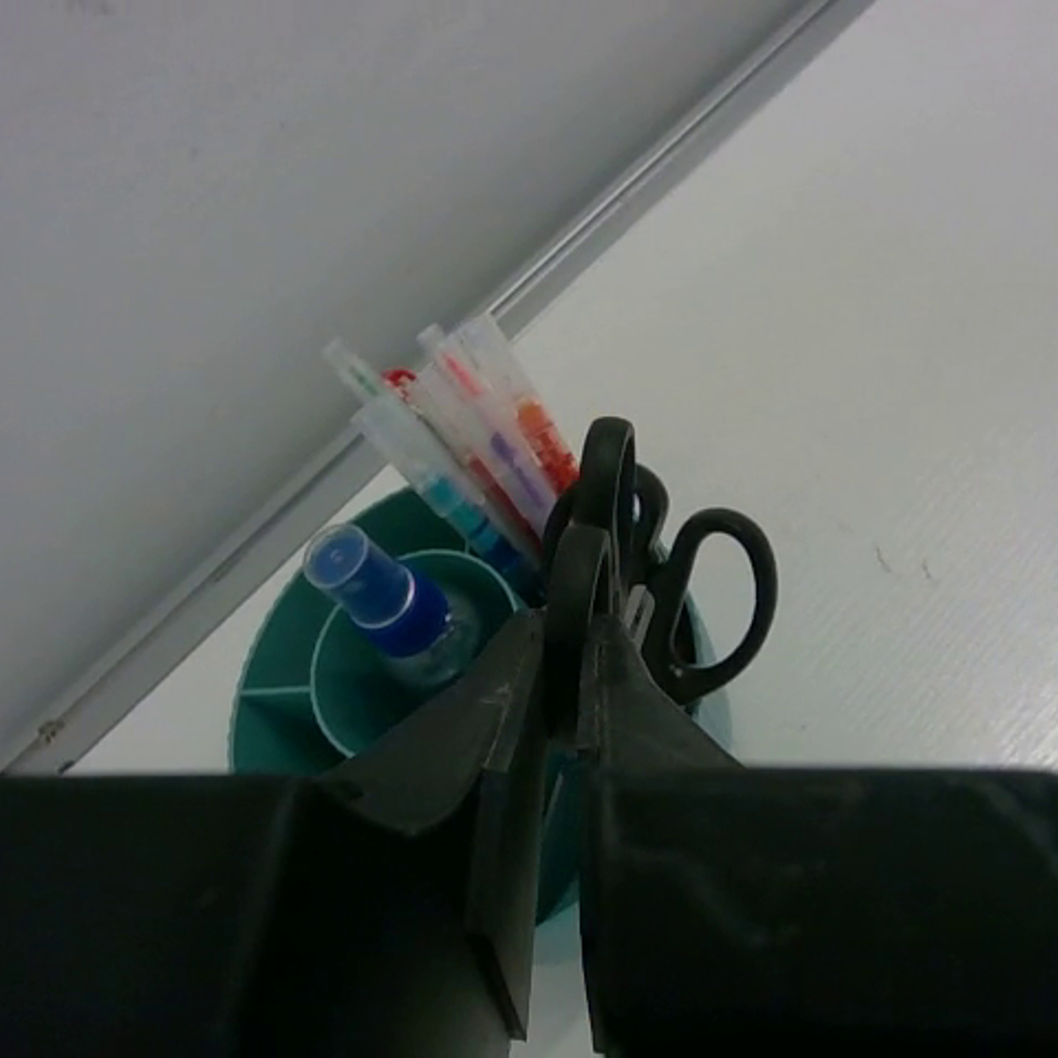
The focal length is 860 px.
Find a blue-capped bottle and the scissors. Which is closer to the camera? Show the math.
Blue-capped bottle: at (424, 629), depth: about 22.5 cm
Scissors: at (620, 501), depth: about 16.6 cm
Compare the depths: 16.6 < 22.5
Closer to the camera: scissors
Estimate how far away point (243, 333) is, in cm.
41.6
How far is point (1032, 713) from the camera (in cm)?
28.9
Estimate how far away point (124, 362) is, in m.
0.39
